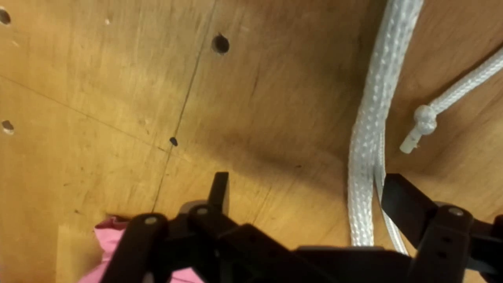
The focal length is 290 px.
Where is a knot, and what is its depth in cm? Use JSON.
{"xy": [425, 114], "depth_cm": 14.6}
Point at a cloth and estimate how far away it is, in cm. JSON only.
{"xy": [109, 230], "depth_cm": 22.2}
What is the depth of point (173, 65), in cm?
16.4
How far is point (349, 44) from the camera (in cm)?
14.1
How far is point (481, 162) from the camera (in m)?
0.156
